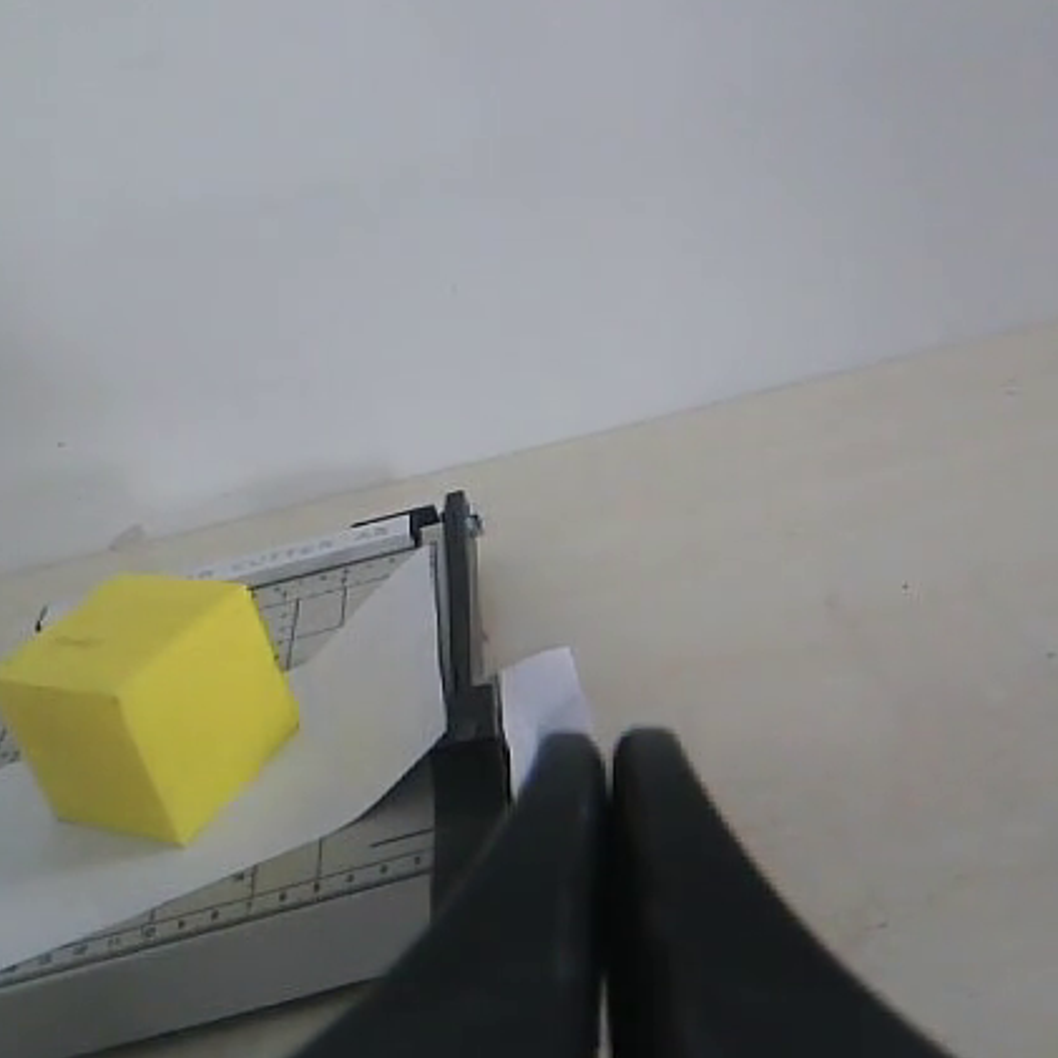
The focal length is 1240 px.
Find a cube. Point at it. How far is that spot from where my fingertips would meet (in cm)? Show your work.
Where the fingertips would meet: at (608, 824), depth ≈ 12.1 cm
Cube: at (144, 709), depth ≈ 38.5 cm
Ahead = object depth − fingertip depth = 38.5 − 12.1 = 26.4 cm
Right of the fingertips ≈ -14.3 cm
Down from the fingertips ≈ 3.9 cm
Straight-line distance = √(ahead² + right² + down²) = √(26.4² + (-14.3)² + 3.9²) = 30.3 cm
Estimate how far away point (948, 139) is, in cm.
64.8
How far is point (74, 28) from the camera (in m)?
0.579
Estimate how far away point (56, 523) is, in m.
0.693
